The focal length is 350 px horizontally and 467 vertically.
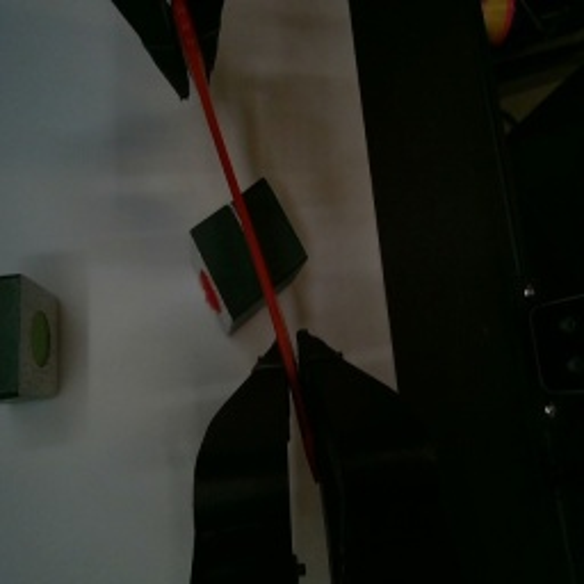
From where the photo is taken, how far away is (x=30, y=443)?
0.151m

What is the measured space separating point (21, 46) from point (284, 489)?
0.681 ft

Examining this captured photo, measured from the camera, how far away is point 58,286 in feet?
0.529

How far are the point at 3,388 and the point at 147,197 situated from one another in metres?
0.086

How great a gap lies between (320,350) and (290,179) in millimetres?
96

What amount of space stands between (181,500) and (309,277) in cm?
10.2

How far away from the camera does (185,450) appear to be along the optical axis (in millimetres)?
162

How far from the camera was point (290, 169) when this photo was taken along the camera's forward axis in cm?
19.4

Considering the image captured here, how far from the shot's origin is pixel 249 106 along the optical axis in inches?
7.63

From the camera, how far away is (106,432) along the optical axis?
0.515 ft

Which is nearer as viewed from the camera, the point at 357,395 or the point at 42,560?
the point at 357,395

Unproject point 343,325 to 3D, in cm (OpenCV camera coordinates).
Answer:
(2.7, 1.1, 18.8)

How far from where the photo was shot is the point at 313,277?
18.8 cm

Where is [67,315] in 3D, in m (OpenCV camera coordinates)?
(-0.104, 0.006, 0.160)

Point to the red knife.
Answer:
[240,217]

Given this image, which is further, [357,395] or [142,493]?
[142,493]

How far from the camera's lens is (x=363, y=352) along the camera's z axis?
0.189m
